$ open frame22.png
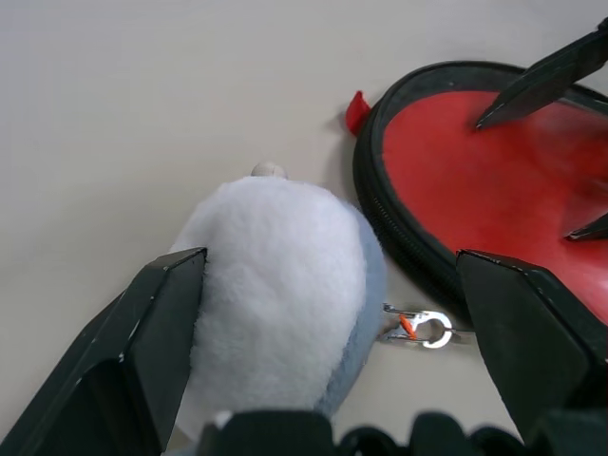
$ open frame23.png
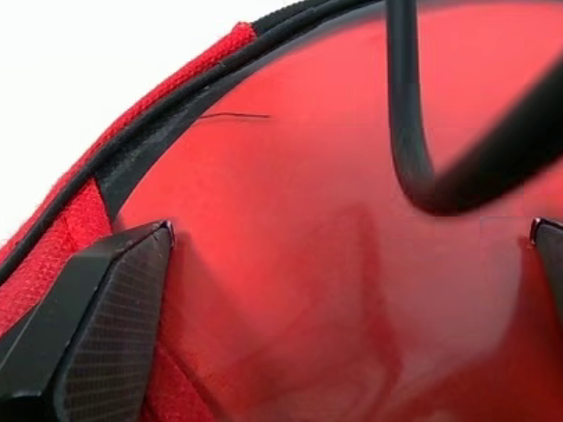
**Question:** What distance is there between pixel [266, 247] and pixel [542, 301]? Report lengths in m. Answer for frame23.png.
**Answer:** 0.051 m or so.

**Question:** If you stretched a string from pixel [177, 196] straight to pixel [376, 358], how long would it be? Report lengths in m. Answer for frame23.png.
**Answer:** ~0.050 m

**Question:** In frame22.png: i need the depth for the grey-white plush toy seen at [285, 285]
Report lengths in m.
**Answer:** Looks like 0.087 m.

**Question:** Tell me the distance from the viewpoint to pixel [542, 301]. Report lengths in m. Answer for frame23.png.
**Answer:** Looks like 0.097 m.

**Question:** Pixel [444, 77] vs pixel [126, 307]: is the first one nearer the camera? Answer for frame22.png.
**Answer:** no

